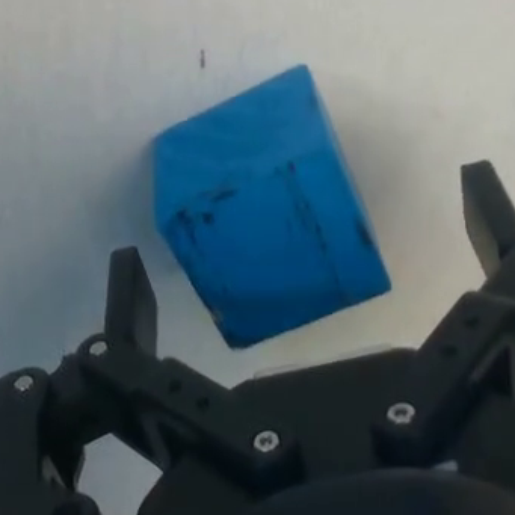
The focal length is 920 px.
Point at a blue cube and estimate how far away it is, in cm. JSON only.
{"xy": [268, 206], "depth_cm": 23.2}
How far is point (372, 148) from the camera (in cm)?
28.2
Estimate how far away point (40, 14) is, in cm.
25.6
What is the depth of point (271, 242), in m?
0.24
